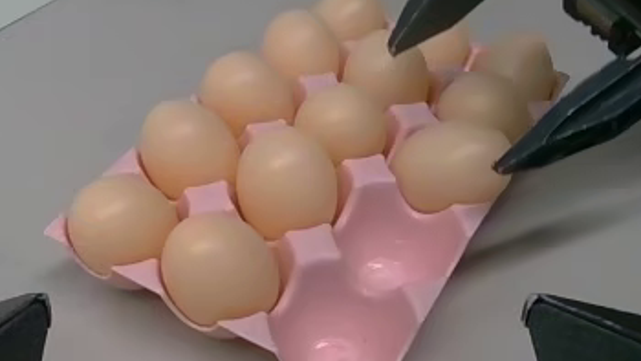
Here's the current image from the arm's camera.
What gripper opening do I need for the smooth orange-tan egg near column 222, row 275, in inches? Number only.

1.5

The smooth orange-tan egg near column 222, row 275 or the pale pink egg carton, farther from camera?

pale pink egg carton

